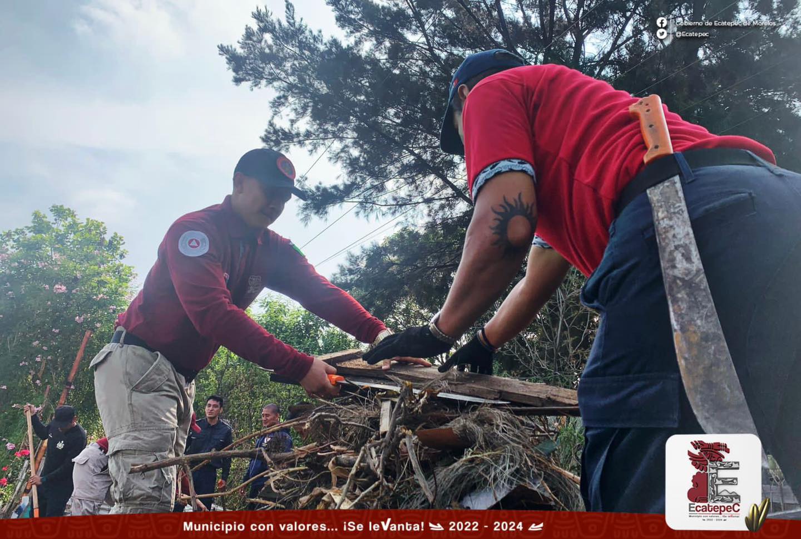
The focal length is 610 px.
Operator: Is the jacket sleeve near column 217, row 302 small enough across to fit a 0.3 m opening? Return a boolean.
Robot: True
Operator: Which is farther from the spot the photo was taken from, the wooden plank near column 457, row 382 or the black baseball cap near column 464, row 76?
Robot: The wooden plank.
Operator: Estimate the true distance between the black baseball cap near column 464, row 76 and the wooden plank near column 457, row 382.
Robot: 0.77 m.
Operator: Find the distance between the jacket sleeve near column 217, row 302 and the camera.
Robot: 1.86 m.
